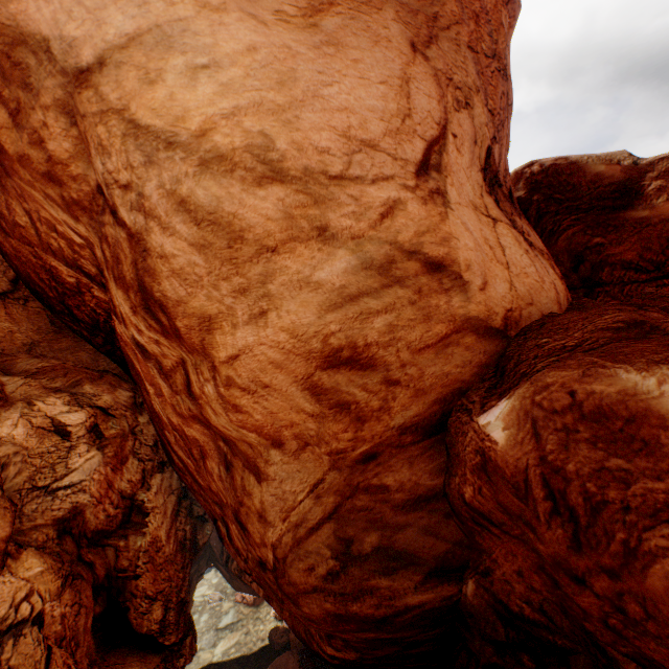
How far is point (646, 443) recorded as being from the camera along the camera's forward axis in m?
5.07

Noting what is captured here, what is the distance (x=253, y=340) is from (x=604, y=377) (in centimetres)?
621

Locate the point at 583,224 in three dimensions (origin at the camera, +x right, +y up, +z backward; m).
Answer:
(13.58, 6.01, -18.22)

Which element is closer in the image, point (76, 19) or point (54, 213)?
point (76, 19)

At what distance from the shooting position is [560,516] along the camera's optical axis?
5680 millimetres

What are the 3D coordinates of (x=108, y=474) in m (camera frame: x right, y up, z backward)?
(-7.14, -4.40, -10.55)

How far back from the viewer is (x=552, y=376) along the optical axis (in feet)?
19.1

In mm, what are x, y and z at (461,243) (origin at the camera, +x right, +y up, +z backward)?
(2870, 2067, -7559)

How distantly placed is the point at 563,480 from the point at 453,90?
30.8ft

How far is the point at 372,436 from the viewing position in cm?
766

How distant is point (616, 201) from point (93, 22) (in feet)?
76.1

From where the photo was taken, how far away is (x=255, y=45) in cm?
660

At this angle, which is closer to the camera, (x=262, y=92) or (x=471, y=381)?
(x=262, y=92)

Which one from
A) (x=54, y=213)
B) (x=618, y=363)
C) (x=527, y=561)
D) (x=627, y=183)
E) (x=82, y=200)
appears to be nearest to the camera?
(x=618, y=363)

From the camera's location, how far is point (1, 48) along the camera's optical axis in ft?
23.6

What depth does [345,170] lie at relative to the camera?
22.8ft

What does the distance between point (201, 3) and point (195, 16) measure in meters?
0.27

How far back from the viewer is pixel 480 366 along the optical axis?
763cm

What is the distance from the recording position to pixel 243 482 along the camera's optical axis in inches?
332

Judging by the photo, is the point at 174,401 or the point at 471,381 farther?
the point at 174,401

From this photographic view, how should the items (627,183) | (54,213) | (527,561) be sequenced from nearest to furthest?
(527,561)
(54,213)
(627,183)

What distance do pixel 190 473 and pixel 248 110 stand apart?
34.6ft

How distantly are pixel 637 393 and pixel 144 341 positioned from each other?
1029 centimetres
